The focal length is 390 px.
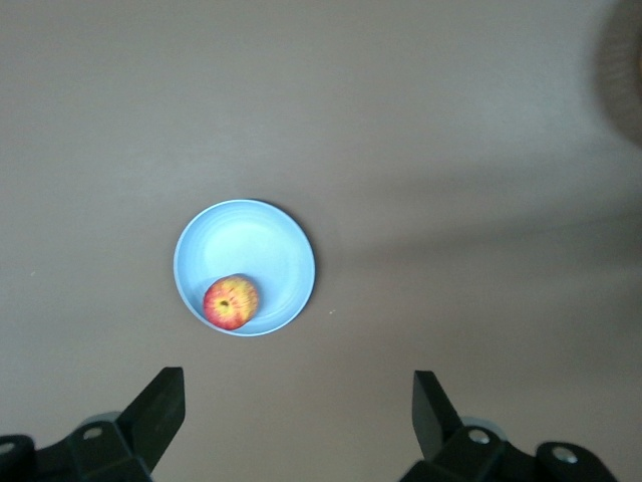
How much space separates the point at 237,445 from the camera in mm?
633

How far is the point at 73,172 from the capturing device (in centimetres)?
55.5

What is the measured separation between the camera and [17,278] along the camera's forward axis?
0.587 meters

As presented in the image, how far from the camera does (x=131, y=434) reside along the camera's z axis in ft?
0.369

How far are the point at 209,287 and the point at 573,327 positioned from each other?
1.773ft

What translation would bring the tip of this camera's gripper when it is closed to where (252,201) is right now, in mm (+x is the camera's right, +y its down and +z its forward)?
(-88, -122, 368)

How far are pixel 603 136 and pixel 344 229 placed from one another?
37.9cm

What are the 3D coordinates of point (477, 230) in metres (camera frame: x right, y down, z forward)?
(0.221, -0.021, 0.558)

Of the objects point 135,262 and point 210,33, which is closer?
point 210,33

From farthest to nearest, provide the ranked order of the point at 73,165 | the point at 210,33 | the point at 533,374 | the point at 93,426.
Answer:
the point at 533,374 → the point at 73,165 → the point at 210,33 → the point at 93,426

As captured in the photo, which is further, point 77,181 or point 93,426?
point 77,181

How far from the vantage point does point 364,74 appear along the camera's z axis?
522mm

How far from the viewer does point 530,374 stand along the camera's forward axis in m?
0.598

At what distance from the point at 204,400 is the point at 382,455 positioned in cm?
30.3

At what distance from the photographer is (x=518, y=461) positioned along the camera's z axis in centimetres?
10.2

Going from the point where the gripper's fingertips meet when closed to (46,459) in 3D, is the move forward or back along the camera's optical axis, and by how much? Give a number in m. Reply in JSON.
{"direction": "back", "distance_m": 0.064}

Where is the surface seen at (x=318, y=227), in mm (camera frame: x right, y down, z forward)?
(-8, -26, 562)

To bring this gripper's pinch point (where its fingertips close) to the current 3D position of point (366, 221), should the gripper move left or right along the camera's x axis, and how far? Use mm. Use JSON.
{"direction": "right", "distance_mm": 71}

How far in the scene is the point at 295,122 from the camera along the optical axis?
53.5 cm

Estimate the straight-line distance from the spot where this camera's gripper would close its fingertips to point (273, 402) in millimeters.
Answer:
494

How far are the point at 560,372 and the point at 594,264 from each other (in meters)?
0.173

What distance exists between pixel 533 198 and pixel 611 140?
128mm

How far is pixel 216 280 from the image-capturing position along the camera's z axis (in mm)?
538

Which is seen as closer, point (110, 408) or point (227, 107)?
point (227, 107)

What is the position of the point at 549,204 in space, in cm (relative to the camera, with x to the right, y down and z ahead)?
(32.0, -5.8, 54.9)

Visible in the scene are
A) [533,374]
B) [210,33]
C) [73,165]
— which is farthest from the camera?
[533,374]

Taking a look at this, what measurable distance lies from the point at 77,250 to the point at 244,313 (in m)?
0.277
